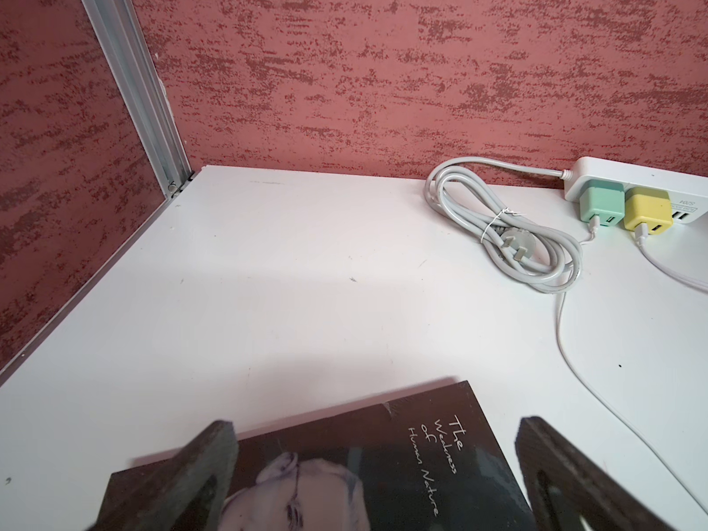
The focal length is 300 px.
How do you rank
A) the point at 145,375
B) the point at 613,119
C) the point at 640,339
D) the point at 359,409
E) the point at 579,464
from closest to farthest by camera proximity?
the point at 579,464, the point at 359,409, the point at 145,375, the point at 640,339, the point at 613,119

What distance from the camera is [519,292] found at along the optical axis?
0.28 m

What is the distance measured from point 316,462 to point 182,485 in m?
0.11

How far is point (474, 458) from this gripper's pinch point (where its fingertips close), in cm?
11.0

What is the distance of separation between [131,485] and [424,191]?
366mm

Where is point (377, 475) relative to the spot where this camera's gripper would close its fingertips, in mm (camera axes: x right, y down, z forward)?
(6, 58, 68)

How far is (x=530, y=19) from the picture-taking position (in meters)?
0.32

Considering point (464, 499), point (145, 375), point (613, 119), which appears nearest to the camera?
point (464, 499)

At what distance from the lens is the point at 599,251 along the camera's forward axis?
0.32 m

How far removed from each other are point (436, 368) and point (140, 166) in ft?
1.44

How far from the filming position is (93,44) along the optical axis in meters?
0.34

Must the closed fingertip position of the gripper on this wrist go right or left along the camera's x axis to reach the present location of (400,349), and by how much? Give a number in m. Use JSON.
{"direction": "right", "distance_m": 0.029}

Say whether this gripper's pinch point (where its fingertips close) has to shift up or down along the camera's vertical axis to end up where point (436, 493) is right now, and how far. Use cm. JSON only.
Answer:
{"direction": "down", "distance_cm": 6.4}

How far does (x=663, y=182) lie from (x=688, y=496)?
336 millimetres

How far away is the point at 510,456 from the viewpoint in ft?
0.59

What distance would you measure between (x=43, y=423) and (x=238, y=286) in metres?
0.14

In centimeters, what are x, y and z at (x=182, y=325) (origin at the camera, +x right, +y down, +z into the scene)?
(-13.5, 4.4, 24.8)

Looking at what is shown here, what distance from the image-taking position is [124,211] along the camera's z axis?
39.5 cm

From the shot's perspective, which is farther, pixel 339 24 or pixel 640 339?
pixel 339 24

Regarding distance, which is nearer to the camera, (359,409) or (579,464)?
(579,464)

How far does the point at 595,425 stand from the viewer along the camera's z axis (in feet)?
0.63

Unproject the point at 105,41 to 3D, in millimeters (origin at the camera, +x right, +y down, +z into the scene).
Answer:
(-272, -231, 348)

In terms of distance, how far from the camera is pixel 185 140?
0.45 meters

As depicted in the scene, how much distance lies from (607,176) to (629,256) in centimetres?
10.0

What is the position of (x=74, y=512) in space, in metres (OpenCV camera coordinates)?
(-0.141, 0.118, 0.164)

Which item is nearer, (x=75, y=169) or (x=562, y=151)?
(x=75, y=169)

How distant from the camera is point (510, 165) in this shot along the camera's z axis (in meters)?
0.41
